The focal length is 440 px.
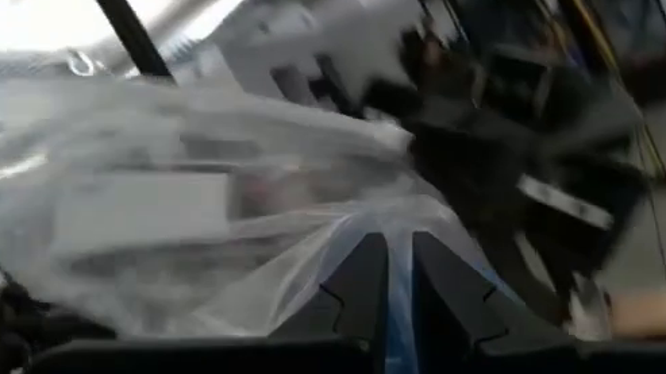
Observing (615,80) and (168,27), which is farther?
(168,27)

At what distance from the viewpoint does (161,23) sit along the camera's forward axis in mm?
4635

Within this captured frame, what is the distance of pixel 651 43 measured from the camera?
130.63 inches

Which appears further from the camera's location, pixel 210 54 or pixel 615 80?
pixel 210 54

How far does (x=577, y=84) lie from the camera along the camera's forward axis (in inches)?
10.22

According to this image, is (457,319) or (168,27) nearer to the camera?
(457,319)

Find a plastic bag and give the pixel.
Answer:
(233, 181)

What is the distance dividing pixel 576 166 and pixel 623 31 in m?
4.099

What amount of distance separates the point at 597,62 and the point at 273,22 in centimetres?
404.3

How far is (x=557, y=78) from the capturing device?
0.265 m

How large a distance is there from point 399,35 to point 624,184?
4.760m

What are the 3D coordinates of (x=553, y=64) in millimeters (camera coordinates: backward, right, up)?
(-269, 142, 79)

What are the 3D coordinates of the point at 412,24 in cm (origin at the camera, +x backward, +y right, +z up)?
(-461.7, 86.6, 175.4)

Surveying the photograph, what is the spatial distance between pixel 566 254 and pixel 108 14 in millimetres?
720

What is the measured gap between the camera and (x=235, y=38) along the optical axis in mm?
4709

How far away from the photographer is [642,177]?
219 mm

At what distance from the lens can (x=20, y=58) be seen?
3.831 m

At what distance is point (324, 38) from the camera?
4707 mm
